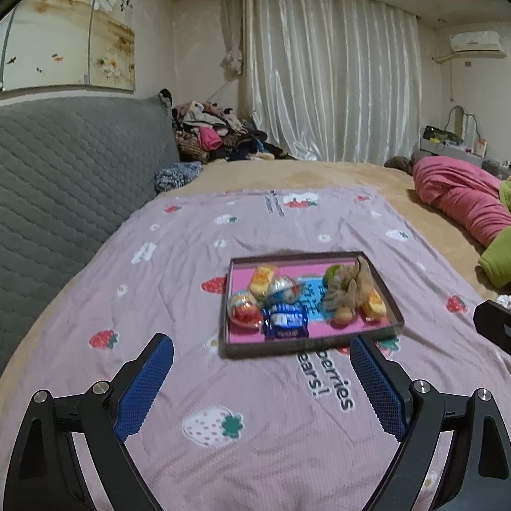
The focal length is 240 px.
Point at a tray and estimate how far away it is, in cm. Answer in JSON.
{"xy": [240, 343], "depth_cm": 35.1}
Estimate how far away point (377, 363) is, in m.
0.087
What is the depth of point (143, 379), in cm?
8.1
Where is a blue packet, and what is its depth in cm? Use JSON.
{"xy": [283, 320], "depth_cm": 38.9}
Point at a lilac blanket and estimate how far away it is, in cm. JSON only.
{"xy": [238, 435], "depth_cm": 25.0}
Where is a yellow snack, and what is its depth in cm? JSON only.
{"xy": [264, 274], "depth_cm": 48.5}
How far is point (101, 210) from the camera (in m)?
0.727
